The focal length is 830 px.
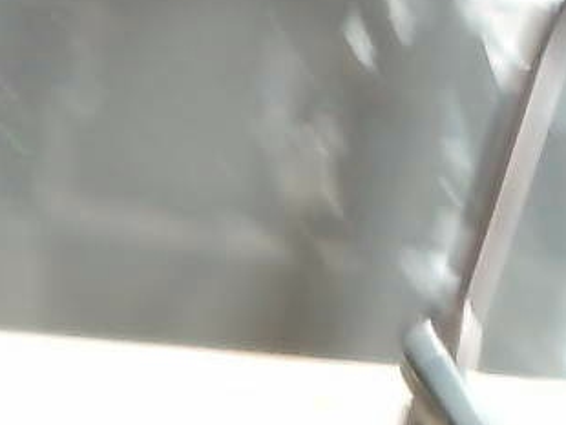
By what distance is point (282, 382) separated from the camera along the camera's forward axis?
1.930 ft

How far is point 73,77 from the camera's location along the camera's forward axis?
52.3 centimetres

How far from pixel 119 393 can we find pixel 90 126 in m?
0.18

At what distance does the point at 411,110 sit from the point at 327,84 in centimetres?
6.3

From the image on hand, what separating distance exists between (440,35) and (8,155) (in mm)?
296

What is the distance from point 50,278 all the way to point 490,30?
34.1cm

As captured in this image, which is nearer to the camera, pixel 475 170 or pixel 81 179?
pixel 81 179

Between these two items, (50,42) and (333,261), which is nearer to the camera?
(50,42)

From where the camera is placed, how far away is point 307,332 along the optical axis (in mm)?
598

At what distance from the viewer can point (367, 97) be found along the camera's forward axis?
22.49 inches

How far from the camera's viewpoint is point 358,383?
60.4 cm

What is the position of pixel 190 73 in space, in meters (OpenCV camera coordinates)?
(-0.060, -0.089, 0.540)

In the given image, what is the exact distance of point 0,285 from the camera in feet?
1.76

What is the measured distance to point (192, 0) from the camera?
53.1 centimetres

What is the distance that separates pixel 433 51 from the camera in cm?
57.6

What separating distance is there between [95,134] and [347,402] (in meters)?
0.26

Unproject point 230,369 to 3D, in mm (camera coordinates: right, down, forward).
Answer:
(-37, 112, 584)

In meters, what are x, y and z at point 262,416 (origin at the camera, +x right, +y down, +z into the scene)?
(-0.015, 0.147, 0.586)

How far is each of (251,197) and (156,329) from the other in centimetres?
11.3

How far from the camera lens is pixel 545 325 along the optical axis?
64.8 cm

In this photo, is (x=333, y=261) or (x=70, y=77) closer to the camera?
(x=70, y=77)
